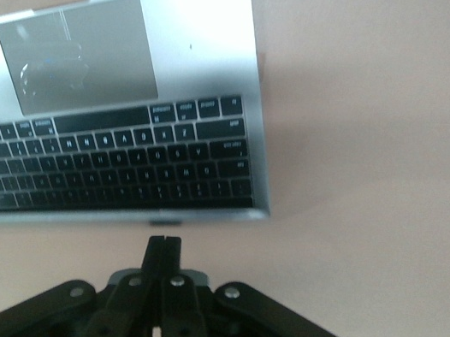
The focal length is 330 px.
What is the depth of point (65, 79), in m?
0.292
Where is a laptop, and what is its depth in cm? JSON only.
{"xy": [107, 106], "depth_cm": 29.2}
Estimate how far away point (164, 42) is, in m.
0.265
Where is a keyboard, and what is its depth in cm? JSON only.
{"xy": [178, 155], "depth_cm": 29.5}
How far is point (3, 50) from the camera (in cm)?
29.5
